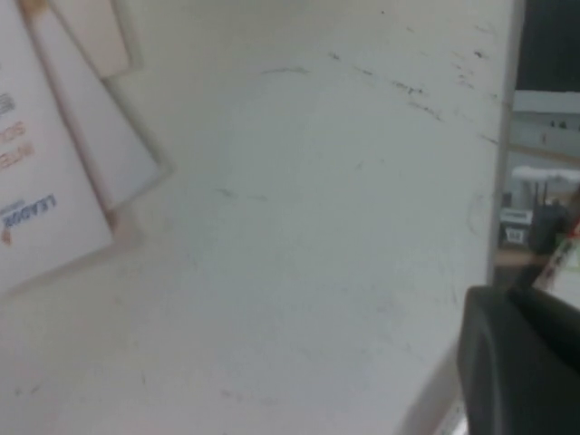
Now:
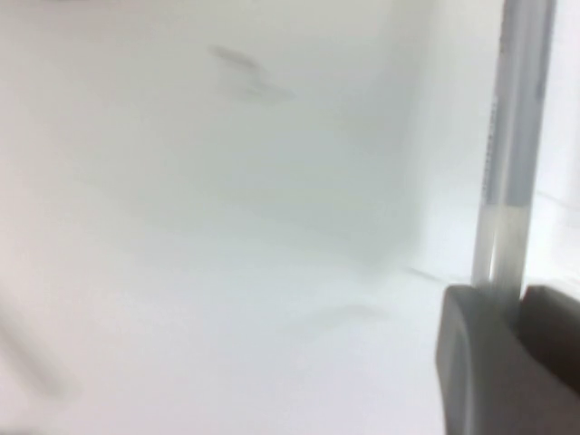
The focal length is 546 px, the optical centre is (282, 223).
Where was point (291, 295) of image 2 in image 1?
[264, 55]
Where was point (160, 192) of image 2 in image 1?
out of view
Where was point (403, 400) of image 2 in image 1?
[305, 139]
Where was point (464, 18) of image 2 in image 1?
out of view
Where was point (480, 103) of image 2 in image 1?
out of view
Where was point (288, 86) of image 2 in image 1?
out of view
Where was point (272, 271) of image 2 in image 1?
[258, 38]
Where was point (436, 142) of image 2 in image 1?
out of view
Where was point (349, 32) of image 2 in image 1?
out of view
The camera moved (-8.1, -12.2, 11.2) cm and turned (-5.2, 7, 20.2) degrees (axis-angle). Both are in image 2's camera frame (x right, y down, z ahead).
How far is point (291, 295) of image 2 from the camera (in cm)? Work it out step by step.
In image 1: (264, 55)
Lens distortion: small
Without the rotation = (264, 55) rotated by (5.2, -7, -20.2) degrees = (127, 26)
Shift in y = 26 − 295 = -269 px
Pixels from centre = 26 − 223 = -197 px
Depth = (focal length × move down − pixels from centre × move ahead) / shift = (546 × (-12.2) − (-197) × 11.2) / (-269) = (-6661.2 − (-2206.4)) / (-269) = -4454.8 / (-269) = 16.6 cm
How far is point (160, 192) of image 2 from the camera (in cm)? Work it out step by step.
In image 1: out of view, so can't triangulate
Depth by eye ≈ 16.0 cm
